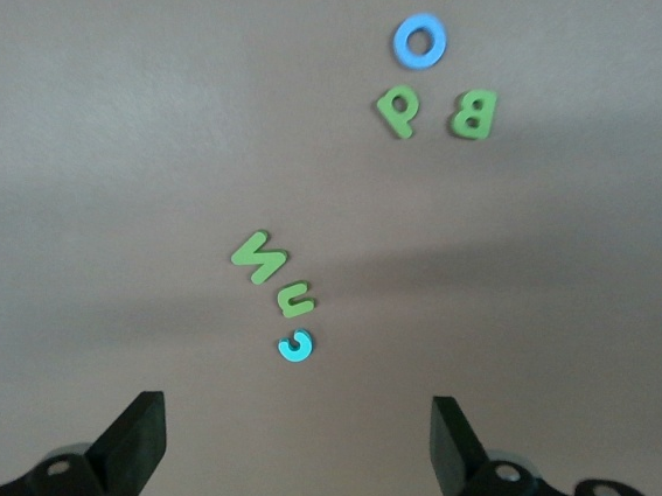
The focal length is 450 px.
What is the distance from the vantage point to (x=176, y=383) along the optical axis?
365 mm

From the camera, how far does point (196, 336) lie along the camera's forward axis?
1.163ft

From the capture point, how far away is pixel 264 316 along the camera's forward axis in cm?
35.1

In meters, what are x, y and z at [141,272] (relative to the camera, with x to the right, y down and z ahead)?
(-0.144, 0.019, 0.341)

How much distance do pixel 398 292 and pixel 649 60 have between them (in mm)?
236

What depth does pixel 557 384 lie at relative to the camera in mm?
370

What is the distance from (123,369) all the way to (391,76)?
30.4 cm

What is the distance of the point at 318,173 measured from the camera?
12.76 inches

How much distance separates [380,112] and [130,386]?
0.29 metres

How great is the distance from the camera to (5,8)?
0.29 m

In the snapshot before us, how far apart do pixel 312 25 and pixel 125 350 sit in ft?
0.92

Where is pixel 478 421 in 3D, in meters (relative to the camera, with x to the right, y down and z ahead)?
(0.123, 0.145, 0.377)

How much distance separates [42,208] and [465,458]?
0.34 metres

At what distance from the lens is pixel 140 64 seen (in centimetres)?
30.4

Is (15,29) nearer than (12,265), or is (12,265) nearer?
(15,29)

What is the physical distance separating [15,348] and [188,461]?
168 mm

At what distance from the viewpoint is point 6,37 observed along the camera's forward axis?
0.979ft

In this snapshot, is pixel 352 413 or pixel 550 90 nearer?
pixel 550 90

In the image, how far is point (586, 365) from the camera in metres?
0.37

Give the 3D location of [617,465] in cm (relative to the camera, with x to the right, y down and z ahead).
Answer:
(24.7, 18.8, 39.1)

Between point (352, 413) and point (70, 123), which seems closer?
point (70, 123)
